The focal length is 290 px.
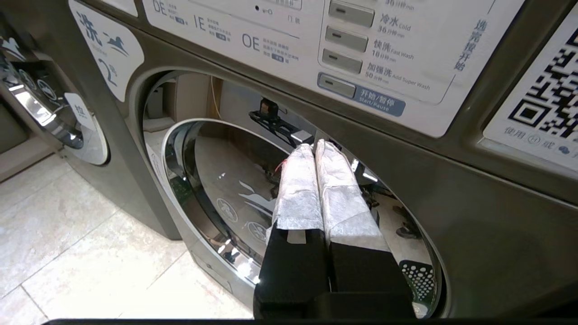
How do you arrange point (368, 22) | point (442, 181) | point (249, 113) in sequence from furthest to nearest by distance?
point (249, 113) → point (442, 181) → point (368, 22)

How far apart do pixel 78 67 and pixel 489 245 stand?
2.250 ft

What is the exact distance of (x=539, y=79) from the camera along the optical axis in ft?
0.499

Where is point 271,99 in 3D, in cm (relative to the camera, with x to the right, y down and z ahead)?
(-2.0, -5.9, 26.5)

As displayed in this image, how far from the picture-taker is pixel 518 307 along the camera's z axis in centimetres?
28.5

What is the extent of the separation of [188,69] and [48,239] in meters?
1.168

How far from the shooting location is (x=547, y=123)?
16.4cm

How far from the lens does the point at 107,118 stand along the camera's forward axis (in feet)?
2.054

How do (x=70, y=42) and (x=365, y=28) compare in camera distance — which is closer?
(x=365, y=28)

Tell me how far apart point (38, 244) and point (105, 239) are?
23.7 cm

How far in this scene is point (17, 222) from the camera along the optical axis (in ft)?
3.620

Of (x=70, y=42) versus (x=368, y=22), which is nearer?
(x=368, y=22)

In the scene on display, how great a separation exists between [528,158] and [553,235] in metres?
0.074

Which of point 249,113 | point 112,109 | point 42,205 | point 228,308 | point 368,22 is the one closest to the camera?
point 368,22

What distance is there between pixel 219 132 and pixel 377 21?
0.271 meters

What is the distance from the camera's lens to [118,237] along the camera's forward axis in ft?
3.537

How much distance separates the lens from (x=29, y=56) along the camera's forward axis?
0.615 meters

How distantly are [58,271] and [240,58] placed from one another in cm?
116.1

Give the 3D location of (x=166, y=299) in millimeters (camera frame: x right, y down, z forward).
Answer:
(-416, 442, 935)

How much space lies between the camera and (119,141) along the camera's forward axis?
2.233 feet

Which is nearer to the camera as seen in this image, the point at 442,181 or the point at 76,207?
the point at 442,181

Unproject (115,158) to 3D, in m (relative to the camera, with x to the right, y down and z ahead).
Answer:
(-0.469, -0.014, 0.753)

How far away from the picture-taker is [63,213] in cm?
113.7
